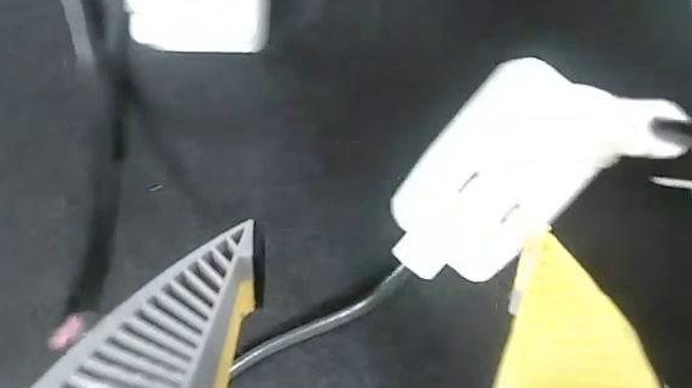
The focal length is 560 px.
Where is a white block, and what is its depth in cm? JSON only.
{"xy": [508, 187], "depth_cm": 12.8}
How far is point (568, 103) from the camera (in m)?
0.124
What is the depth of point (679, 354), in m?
0.143
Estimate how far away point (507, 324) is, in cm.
14.9
